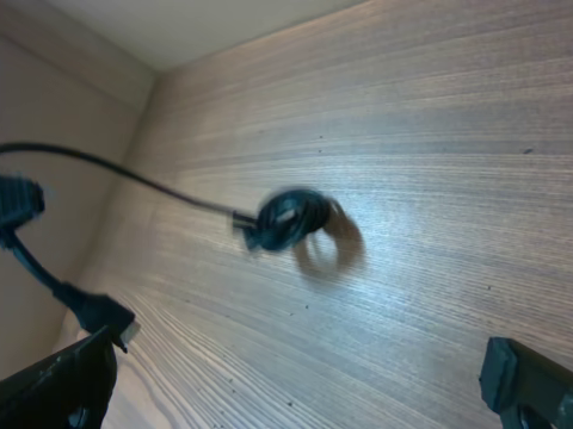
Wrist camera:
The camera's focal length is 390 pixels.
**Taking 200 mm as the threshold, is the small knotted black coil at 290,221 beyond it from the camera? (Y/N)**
Y.

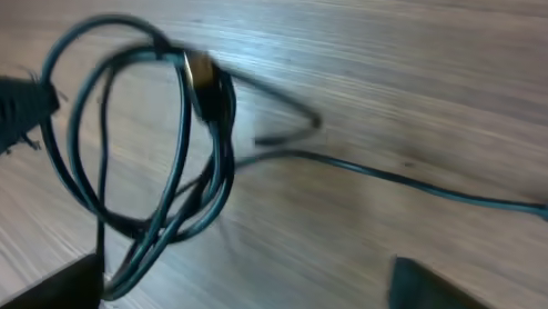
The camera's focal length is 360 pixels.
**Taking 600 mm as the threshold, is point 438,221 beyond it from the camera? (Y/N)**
N.

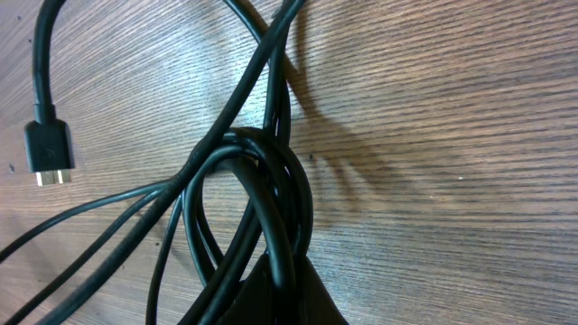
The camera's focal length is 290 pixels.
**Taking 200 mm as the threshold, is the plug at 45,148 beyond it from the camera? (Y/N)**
N.

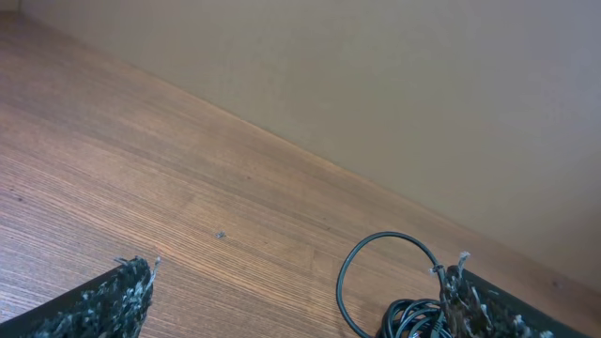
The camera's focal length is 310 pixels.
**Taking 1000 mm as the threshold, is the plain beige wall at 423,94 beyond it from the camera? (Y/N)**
N.

